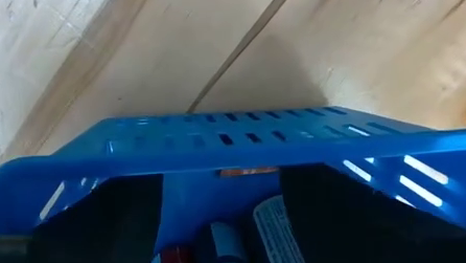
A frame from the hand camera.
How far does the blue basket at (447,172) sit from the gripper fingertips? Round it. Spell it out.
Six centimetres.
